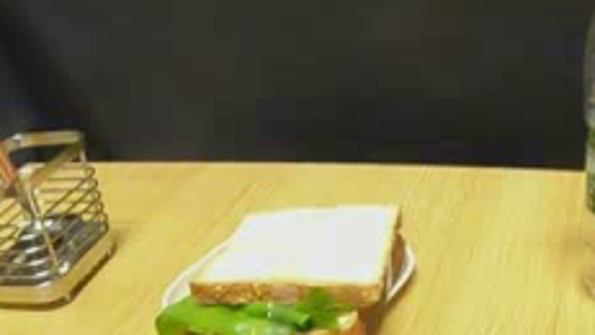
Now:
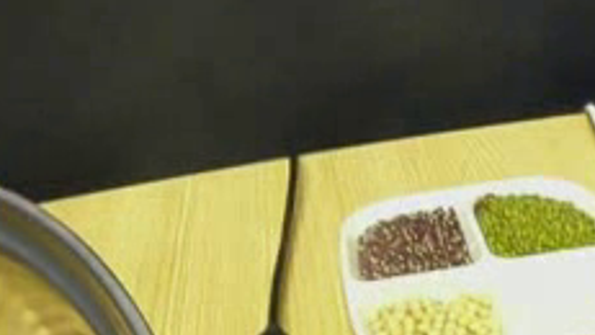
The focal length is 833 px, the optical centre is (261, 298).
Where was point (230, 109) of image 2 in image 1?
out of view
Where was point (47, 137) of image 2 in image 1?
out of view
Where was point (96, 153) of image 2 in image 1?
out of view
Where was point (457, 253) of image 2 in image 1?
out of view
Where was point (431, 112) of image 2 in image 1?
out of view
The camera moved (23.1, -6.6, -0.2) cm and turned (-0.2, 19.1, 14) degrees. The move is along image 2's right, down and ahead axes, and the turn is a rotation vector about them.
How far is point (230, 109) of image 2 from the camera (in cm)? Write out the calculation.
In image 1: out of view, so can't triangulate
Depth ≈ 69.1 cm
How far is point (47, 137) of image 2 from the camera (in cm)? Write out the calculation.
In image 1: out of view, so can't triangulate
Depth ≈ 70.1 cm
